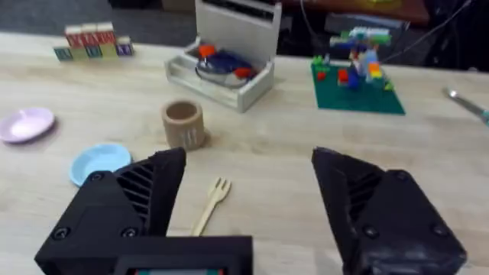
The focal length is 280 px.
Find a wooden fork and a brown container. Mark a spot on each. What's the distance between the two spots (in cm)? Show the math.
Wooden fork: at (212, 202), depth ~ 36.3 cm
Brown container: at (182, 124), depth ~ 39.3 cm
Difference in the image plane ~ 11.2 cm
Depth difference = 39.3 - 36.3 = 3.0 cm
Total distance = sqrt(difference in the image plane**2 + depth difference**2) = sqrt(11.2**2 + 3.0**2) = 11.6 cm
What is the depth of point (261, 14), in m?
0.492
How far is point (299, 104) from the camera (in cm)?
52.7
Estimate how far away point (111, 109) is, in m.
0.497
